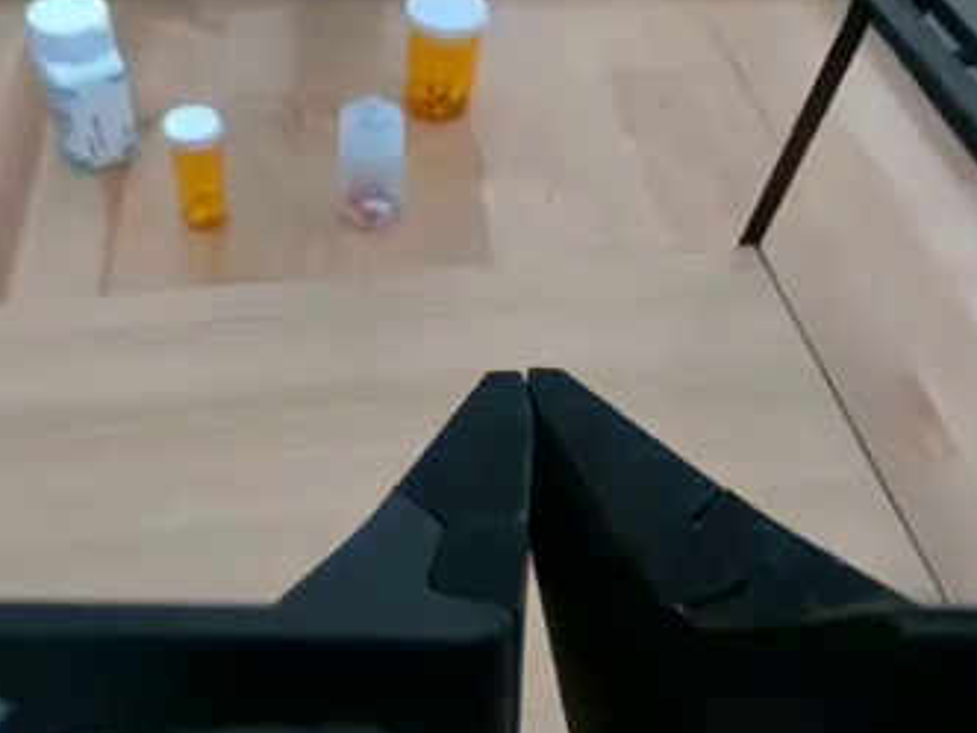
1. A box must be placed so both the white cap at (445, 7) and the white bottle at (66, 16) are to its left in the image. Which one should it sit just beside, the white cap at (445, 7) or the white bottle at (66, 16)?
the white cap
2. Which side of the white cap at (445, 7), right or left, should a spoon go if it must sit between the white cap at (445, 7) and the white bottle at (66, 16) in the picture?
left
